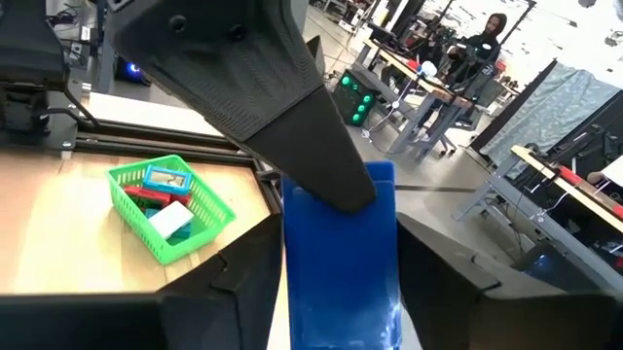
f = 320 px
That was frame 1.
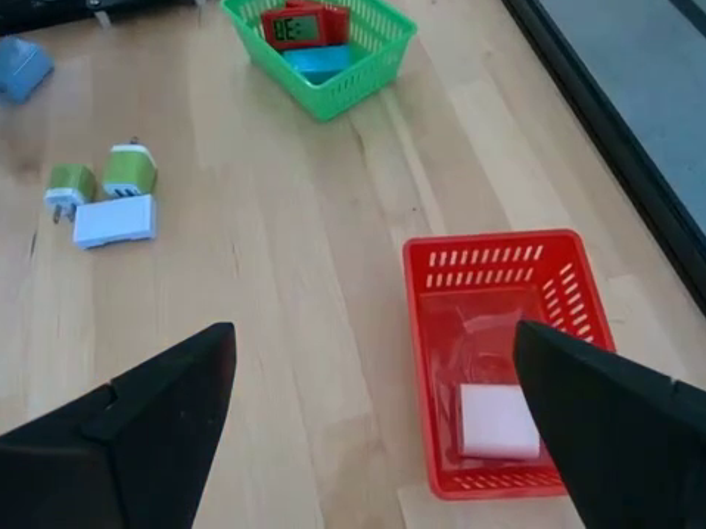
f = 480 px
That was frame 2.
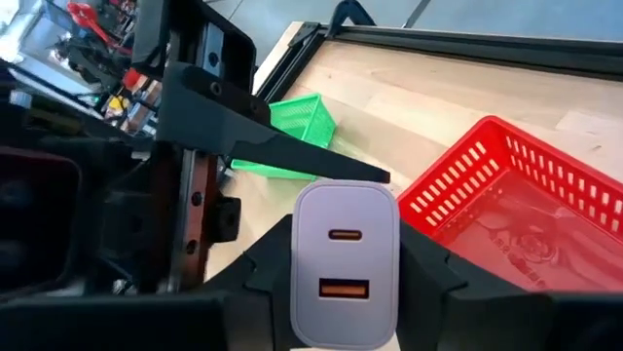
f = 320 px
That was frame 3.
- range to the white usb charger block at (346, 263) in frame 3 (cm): 8
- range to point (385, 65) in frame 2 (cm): 42
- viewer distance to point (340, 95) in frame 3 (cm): 48
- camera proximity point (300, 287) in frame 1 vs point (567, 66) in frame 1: point (300, 287) in frame 1
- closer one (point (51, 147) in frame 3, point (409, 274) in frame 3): point (409, 274) in frame 3
